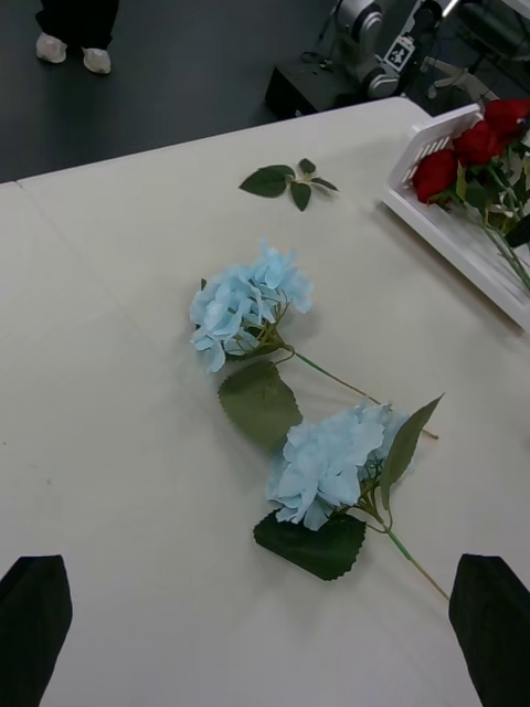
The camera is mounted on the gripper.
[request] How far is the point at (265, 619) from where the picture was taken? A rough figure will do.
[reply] 34 centimetres
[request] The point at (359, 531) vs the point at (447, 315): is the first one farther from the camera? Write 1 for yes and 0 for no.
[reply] 0
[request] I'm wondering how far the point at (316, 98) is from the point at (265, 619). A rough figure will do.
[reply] 227 centimetres
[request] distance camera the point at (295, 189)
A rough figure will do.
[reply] 65 centimetres
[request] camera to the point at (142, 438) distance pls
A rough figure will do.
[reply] 38 centimetres
